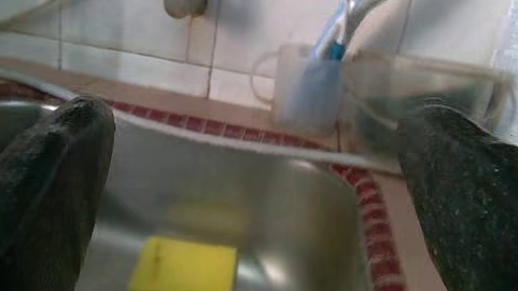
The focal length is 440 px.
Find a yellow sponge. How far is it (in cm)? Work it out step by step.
Pixel: (185, 276)
Opposite edges: (136, 265), (233, 287)
Size in the image = sqrt((233 - 136)^2 + (287 - 265)^2) = 99 px
Physical size: about 9.7 cm
Distance from the camera = focal length * physical size / size in the image = 440 * 9.7 / 99 = 43.1 cm
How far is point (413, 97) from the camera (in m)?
0.348
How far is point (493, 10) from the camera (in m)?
0.420
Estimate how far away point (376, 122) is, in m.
0.361
